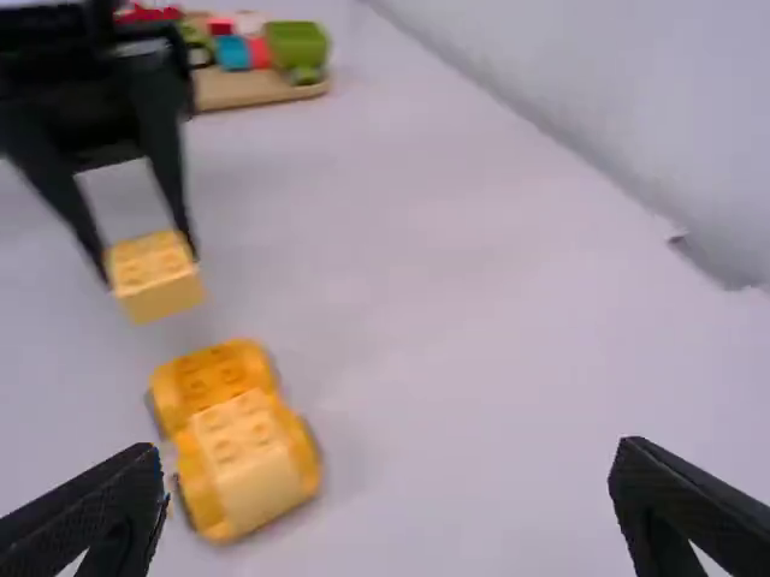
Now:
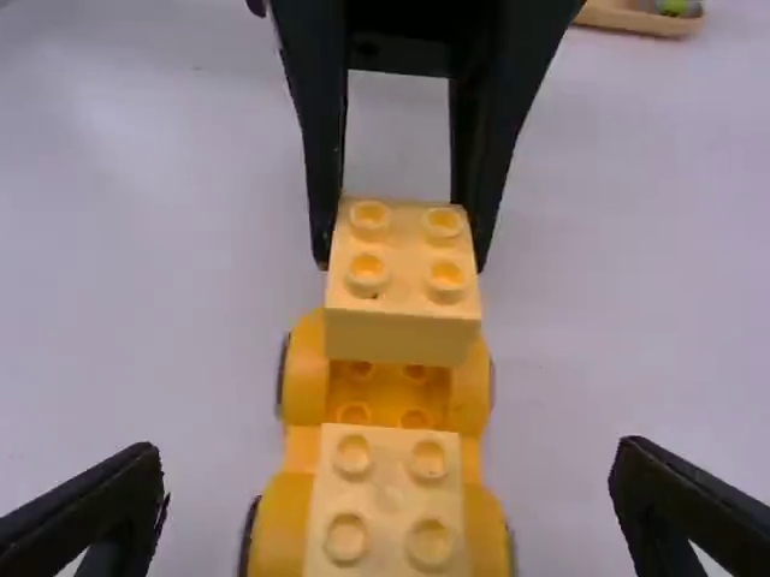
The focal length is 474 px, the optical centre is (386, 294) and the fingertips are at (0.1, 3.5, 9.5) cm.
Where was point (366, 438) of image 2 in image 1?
[213, 411]
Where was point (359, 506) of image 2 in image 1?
[223, 437]
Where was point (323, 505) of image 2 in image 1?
[206, 445]
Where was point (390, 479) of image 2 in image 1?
[233, 420]
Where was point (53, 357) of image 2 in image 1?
out of view
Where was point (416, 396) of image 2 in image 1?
[233, 386]
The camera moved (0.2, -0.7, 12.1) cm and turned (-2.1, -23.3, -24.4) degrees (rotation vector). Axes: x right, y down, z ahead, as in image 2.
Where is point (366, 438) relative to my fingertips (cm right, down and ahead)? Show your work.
In image 1: (213, 411)
Lens distortion: small
Corrected for the turn = (213, 411) rotated by (2.1, 23.3, 24.4) degrees = (382, 349)
Parallax in y = 349 - 438 = -89 px
Pixels from centre = 349 - 294 = 55 px
Depth = (focal length * move down - pixels from centre * move ahead) / parallax = (474 * (-0.7) - 55 * 12.1) / (-89) = (-331.8 - 665.5) / (-89) = -997.3 / (-89) = 11.2 cm
Right of the camera = (x - centre x) * depth / focal length = (366 - 386) * 11.2 / 474 = -0.5 cm
Down from the camera = (y - centre y) * depth / focal length = (438 - 294) * 11.2 / 474 = 3.4 cm
Offset = (right, down, depth) - fingertips = (-0.5, 3.4, 11.2) - (0.1, 3.5, 9.5) = (-0.6, -0.1, 1.7) cm
If I closed now, would that point be between the fingertips? no
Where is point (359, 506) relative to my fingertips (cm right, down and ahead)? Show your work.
In image 1: (223, 437)
Lens distortion: small
Corrected for the turn = (223, 437) rotated by (2.1, 23.3, 24.4) degrees = (380, 374)
Parallax in y = 374 - 506 = -132 px
Pixels from centre = 374 - 294 = 80 px
Depth = (focal length * move down - pixels from centre * move ahead) / parallax = (474 * (-0.7) - 80 * 12.1) / (-132) = (-331.8 - 968) / (-132) = -1299.8 / (-132) = 9.8 cm
Right of the camera = (x - centre x) * depth / focal length = (359 - 386) * 9.8 / 474 = -0.6 cm
Down from the camera = (y - centre y) * depth / focal length = (506 - 294) * 9.8 / 474 = 4.4 cm
Offset = (right, down, depth) - fingertips = (-0.6, 4.4, 9.8) - (0.1, 3.5, 9.5) = (-0.7, 0.9, 0.3) cm
If I closed now, would that point be between the fingertips? maybe
